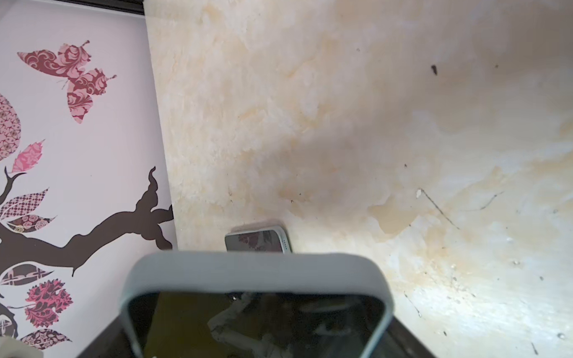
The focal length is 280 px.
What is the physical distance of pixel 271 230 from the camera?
0.354 metres

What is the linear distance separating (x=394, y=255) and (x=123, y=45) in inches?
30.18

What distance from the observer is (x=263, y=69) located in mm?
343

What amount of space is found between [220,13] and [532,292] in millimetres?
433

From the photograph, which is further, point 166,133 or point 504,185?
point 166,133

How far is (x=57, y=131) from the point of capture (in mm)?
572

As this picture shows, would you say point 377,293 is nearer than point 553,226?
Yes

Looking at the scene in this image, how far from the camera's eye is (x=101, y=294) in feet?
2.027

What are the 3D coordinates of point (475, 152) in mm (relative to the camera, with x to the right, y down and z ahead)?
(121, -17, 199)

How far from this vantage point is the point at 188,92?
0.516 m

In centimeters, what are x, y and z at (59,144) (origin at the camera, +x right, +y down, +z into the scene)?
(-51.2, -7.2, 57.4)

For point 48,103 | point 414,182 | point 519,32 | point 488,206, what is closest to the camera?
point 519,32

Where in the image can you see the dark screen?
[253,348]

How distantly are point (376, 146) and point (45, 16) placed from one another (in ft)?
2.525

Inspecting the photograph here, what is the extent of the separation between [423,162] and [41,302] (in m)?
0.737

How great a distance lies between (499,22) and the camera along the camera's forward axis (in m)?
0.179

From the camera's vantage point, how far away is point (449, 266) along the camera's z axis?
0.223 metres

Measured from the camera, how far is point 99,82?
63.1cm
